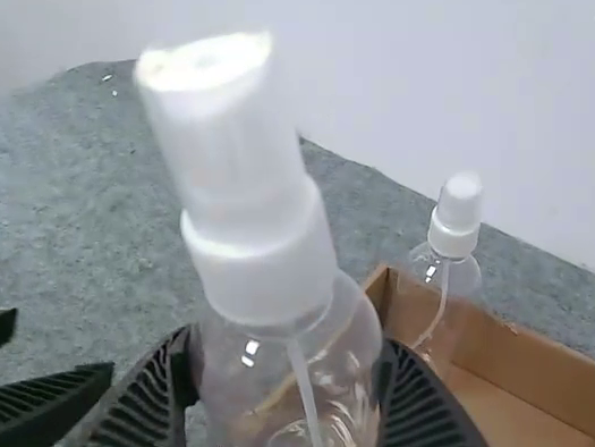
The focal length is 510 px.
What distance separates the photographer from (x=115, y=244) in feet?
1.41

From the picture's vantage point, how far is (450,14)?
18.18 inches

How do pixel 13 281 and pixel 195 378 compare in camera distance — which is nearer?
pixel 195 378

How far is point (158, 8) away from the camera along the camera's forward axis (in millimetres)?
685

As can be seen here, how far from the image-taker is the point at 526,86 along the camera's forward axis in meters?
0.45

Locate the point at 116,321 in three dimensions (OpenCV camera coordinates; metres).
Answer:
(-0.131, 0.071, 0.372)

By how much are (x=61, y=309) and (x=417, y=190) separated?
37.6cm

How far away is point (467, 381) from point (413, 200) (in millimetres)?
248

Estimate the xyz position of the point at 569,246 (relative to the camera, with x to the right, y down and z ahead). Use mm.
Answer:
(262, 22, 488)

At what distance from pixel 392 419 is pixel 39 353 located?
0.32m

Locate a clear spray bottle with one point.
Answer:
(277, 309)

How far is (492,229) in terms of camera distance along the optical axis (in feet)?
1.73

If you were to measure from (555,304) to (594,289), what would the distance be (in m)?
0.05

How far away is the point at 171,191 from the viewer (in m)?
0.49

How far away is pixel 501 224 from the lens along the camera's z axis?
0.52 meters

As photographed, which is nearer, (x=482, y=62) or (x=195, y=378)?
(x=195, y=378)

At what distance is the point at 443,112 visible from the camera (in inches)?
20.06

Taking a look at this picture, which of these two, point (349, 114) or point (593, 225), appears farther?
point (349, 114)
